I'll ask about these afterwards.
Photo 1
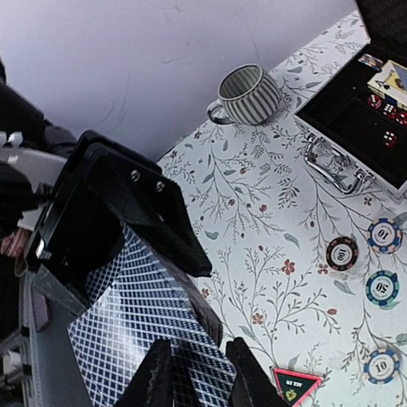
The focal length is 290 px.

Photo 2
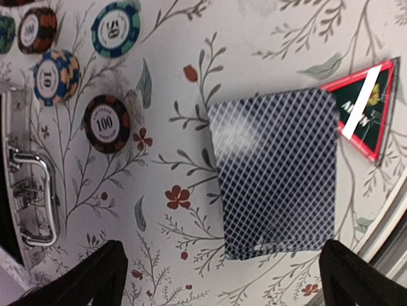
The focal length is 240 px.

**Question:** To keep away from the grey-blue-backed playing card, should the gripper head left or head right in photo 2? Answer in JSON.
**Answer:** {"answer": "left"}

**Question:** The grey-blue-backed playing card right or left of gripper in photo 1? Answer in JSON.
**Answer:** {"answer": "left"}

